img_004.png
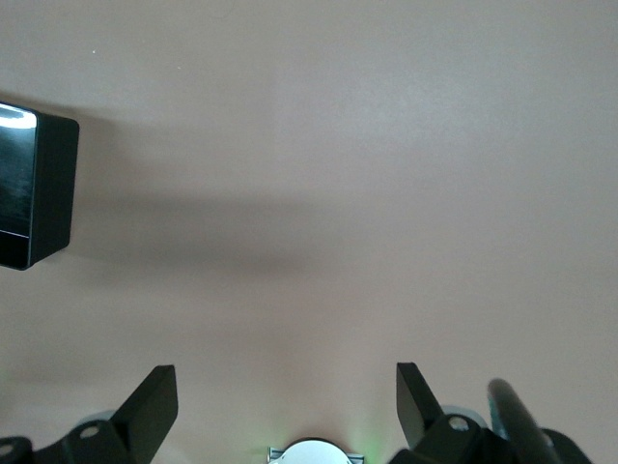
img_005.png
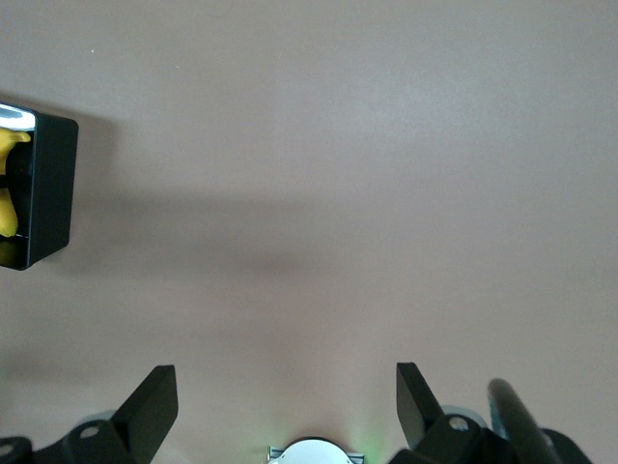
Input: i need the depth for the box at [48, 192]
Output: about 22.4 inches
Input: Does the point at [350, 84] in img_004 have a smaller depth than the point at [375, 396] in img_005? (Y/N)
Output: Y
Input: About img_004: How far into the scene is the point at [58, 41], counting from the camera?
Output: about 23.2 inches
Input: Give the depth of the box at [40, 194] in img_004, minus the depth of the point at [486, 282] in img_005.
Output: -3.3 inches
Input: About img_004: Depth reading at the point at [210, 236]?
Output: about 25.3 inches
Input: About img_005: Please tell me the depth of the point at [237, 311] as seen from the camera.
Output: about 26.4 inches
